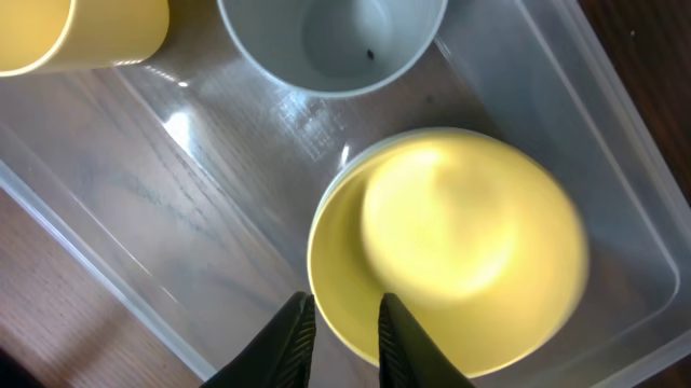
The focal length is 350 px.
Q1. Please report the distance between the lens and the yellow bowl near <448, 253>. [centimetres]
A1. ~21.2 cm

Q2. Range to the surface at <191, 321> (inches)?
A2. ~10.0 in

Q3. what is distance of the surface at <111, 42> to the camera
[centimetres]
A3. ~14.9 cm

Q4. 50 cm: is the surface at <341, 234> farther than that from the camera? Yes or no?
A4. No

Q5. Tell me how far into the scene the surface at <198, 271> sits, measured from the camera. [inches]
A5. ~9.6 in

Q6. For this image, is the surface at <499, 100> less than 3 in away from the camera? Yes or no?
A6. No

